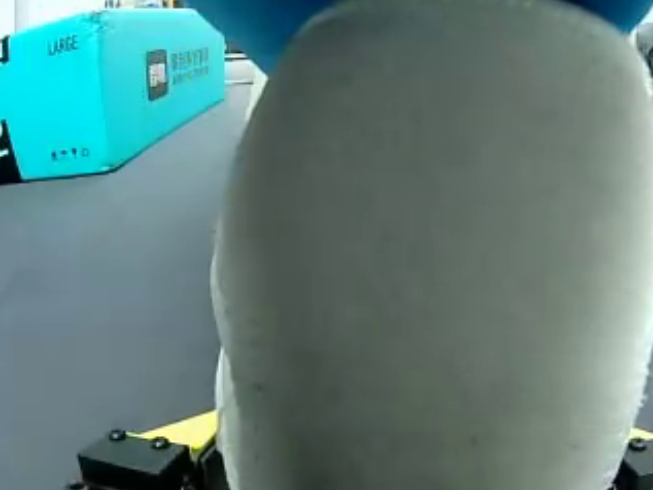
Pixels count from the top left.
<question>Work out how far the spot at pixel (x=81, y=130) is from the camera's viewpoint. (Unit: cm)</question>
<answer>36.0 centimeters.</answer>
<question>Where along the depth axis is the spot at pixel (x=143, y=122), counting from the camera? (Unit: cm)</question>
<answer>43.2 centimeters.</answer>
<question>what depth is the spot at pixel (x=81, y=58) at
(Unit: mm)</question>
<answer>326 millimeters.</answer>
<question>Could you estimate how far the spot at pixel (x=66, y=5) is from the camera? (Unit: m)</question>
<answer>2.758 meters.</answer>
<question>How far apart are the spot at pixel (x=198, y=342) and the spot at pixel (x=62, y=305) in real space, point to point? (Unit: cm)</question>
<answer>8.9 centimeters.</answer>
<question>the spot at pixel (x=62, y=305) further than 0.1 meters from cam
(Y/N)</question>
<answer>Y.</answer>
